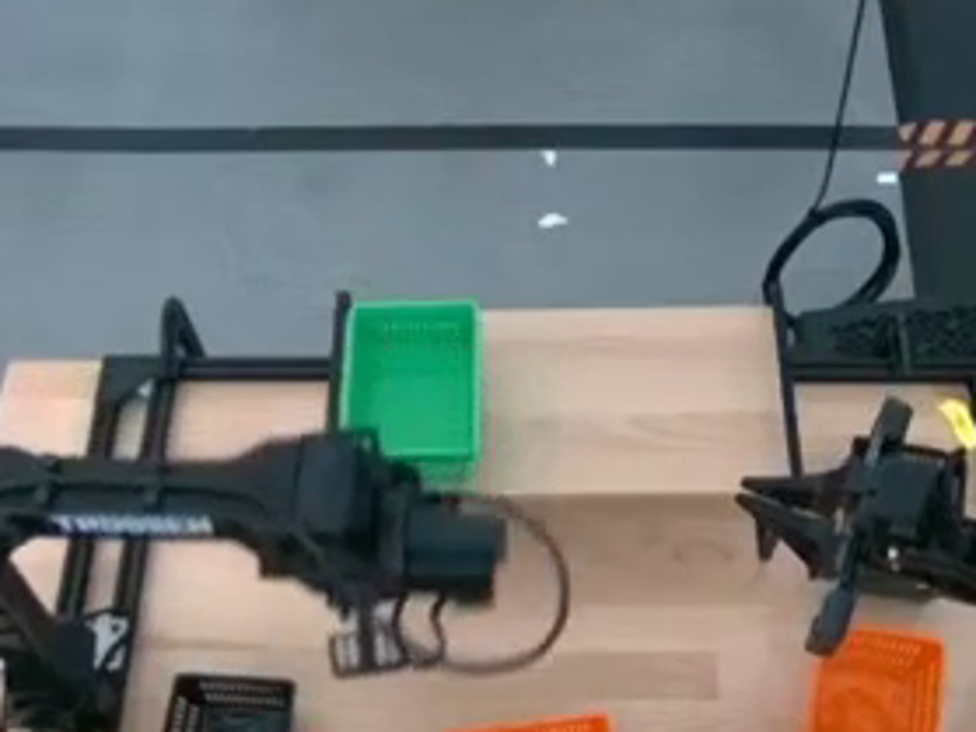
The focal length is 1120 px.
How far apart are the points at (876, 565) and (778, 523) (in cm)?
7.1
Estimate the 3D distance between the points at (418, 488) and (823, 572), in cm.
28.8
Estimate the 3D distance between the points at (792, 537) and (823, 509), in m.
0.035
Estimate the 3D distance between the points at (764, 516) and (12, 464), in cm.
47.7
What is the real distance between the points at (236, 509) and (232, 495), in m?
0.010
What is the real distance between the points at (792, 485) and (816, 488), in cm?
1.7
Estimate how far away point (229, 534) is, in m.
0.656
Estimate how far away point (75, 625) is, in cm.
91.5
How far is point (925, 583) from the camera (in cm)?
74.5
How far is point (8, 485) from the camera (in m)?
0.636
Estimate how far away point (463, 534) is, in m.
0.698
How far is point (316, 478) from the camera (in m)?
0.641
